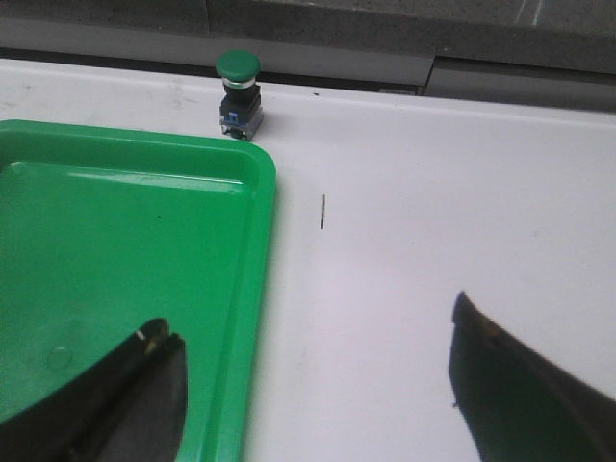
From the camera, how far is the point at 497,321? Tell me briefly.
Close to 362 mm.
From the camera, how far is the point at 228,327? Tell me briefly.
Close to 339 mm.
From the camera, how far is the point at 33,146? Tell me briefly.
Close to 409 mm.
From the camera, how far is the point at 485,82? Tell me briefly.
Close to 501 mm.
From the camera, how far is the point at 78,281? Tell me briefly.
Close to 355 mm.
